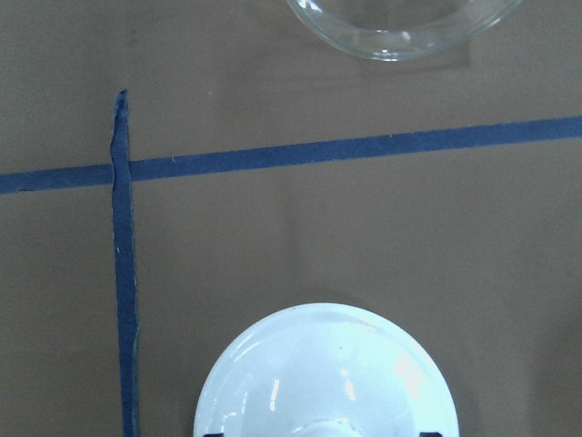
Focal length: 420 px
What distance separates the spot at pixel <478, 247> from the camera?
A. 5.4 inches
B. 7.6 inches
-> B.
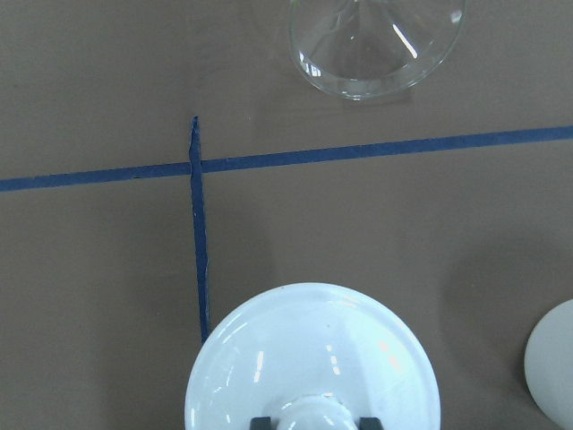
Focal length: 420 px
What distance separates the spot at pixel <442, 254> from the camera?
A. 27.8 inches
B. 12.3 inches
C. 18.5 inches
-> B.
